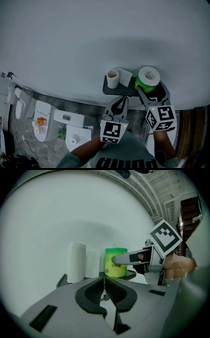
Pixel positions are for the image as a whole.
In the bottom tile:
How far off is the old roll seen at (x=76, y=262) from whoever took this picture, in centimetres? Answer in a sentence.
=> It's roughly 11.0 centimetres from the lens.
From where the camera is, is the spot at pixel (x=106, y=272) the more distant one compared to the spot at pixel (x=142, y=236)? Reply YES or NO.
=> NO
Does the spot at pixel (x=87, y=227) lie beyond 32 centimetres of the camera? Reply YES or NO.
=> NO
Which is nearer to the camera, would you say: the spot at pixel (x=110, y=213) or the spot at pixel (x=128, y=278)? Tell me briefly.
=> Should be the spot at pixel (x=128, y=278).
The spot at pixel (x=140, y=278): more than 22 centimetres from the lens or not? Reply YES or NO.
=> YES
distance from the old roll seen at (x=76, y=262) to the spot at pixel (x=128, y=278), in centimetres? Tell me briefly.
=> roughly 17.8 centimetres
